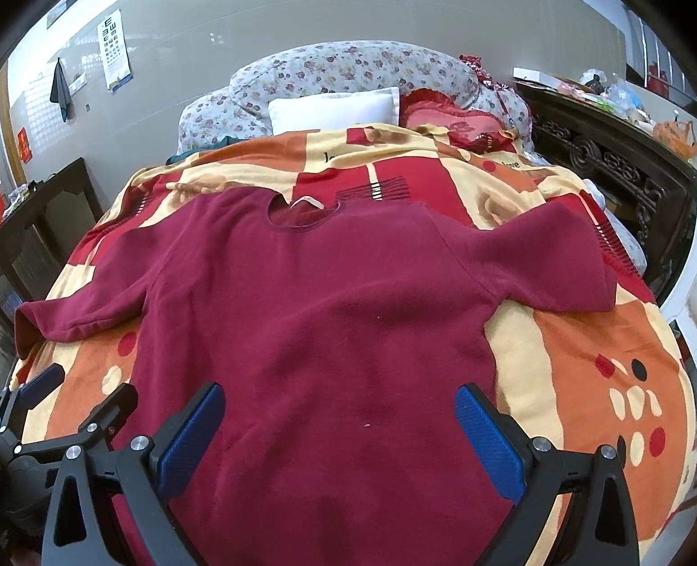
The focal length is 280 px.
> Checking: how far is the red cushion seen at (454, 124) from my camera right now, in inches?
In camera coordinates, the red cushion seen at (454, 124) has a depth of 28.1 in.
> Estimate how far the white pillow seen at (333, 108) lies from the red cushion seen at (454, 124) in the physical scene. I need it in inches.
The Euclidean distance from the red cushion seen at (454, 124) to the white pillow seen at (333, 108) measures 14.6 in.
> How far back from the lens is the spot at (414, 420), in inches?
The estimated depth of the spot at (414, 420) from the camera is 6.6 in.
